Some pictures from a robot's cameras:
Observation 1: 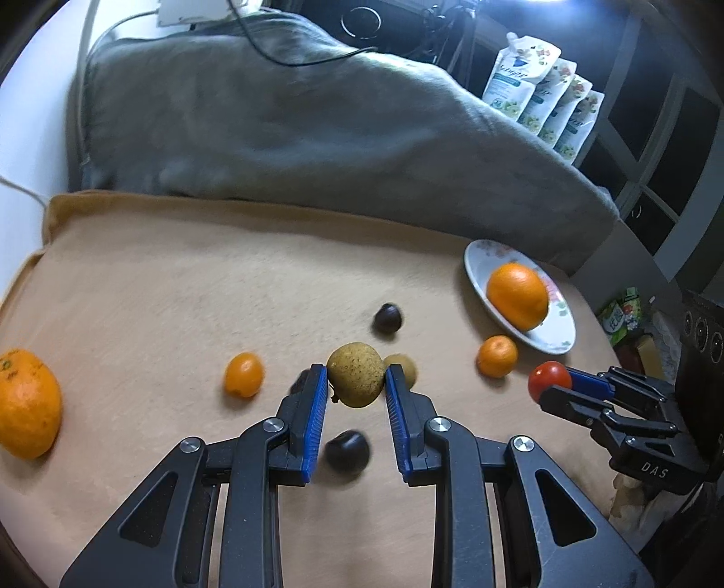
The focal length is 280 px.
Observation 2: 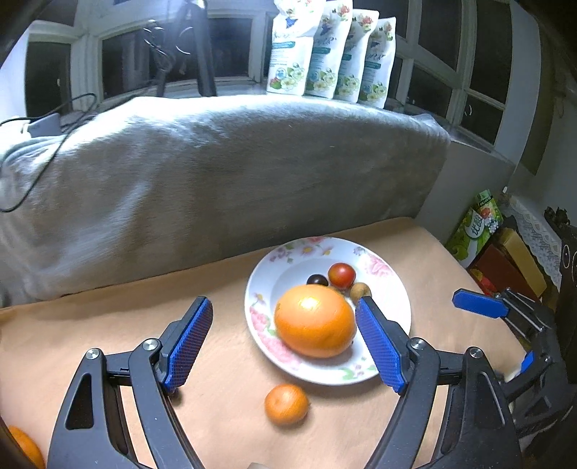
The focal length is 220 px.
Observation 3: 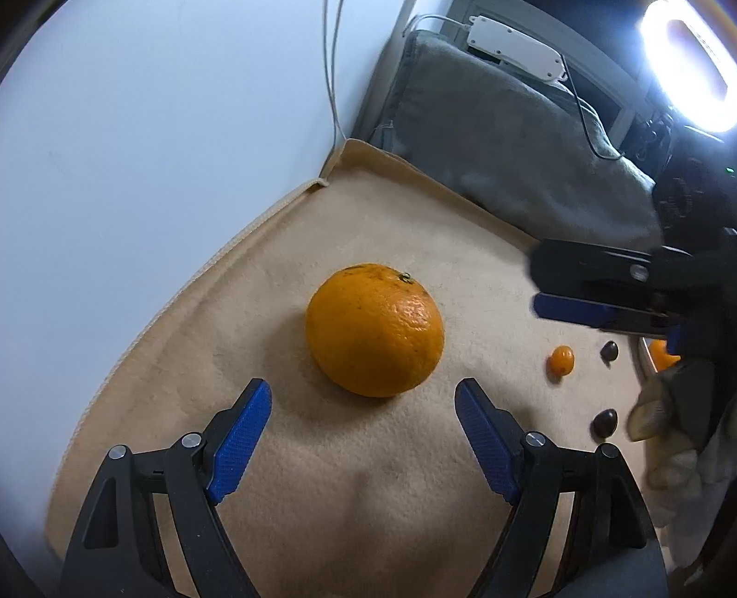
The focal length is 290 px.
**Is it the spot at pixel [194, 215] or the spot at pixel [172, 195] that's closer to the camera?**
the spot at pixel [172, 195]

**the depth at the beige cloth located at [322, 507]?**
about 9.9 cm

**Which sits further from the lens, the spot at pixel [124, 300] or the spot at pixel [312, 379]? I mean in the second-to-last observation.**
the spot at pixel [124, 300]

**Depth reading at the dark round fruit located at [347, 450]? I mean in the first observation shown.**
about 13.5 cm

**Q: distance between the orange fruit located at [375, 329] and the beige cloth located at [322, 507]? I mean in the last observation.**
about 8.4 cm

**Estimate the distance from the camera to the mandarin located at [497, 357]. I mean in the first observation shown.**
about 21.0 cm

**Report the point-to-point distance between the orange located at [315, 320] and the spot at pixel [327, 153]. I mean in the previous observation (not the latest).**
about 16.8 cm

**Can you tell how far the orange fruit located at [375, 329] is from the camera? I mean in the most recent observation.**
about 11.7 cm

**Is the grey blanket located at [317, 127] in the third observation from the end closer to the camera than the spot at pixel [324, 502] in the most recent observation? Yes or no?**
no

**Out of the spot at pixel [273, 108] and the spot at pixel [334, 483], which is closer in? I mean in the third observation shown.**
the spot at pixel [334, 483]

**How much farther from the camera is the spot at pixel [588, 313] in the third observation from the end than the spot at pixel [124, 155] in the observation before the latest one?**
24.2 cm

